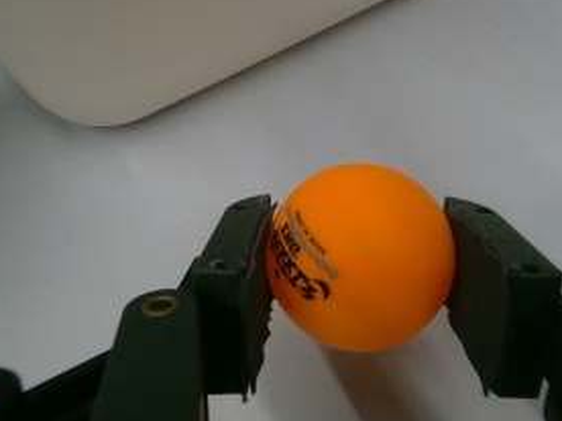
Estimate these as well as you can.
the orange ball at (359, 253) how wide
[A] 3.1 centimetres
[B] 1.8 centimetres
=> [A] 3.1 centimetres
